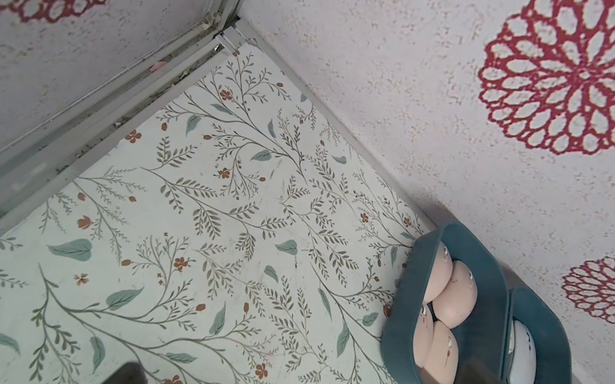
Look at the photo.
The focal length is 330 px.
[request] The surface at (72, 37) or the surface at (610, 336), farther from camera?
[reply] the surface at (610, 336)
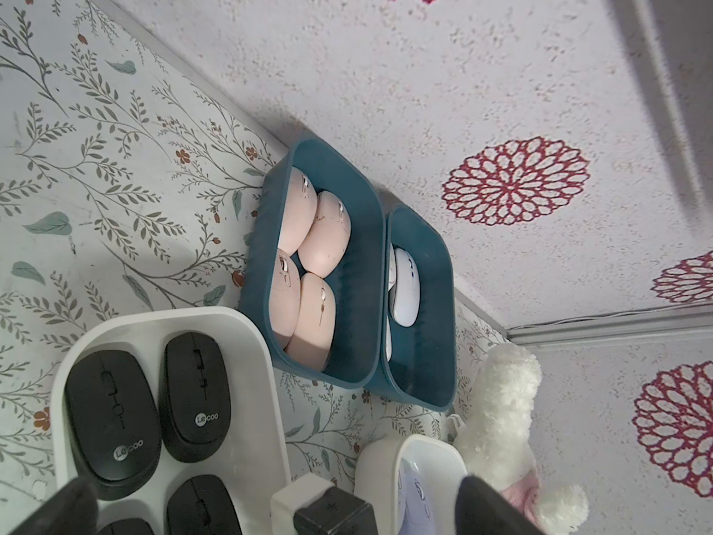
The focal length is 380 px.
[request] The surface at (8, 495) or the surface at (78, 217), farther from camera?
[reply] the surface at (78, 217)
